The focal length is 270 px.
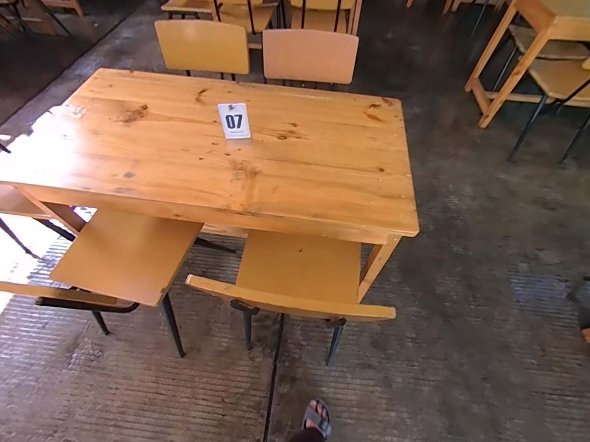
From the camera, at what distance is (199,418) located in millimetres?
1009

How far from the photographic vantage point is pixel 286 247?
0.955m

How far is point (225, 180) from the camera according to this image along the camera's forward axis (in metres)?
0.746

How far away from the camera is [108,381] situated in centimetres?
105.1

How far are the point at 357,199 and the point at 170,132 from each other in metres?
0.621

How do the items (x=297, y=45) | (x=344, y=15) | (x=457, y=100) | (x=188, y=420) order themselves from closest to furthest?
(x=188, y=420)
(x=297, y=45)
(x=344, y=15)
(x=457, y=100)

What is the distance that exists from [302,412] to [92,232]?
1.021 meters

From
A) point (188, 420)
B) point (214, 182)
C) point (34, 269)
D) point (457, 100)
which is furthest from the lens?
point (457, 100)

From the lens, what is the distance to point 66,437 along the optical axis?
95.1 cm

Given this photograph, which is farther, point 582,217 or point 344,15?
point 344,15

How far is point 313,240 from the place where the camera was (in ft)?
3.142

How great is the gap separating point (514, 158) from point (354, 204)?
5.578ft

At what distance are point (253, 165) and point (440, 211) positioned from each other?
123.3cm

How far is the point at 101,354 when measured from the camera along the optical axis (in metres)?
1.107

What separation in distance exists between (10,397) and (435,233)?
6.489ft

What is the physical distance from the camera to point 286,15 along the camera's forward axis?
2.307 m

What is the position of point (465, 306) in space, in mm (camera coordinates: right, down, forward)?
(803, 400, 1261)

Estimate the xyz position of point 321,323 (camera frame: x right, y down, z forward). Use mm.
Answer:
(119, 461, 1211)

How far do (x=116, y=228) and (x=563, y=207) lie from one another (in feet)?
7.462

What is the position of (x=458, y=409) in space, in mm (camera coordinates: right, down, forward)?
(633, 727, 1038)

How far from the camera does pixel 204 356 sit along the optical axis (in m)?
1.121

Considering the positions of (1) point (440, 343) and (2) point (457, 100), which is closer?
(1) point (440, 343)
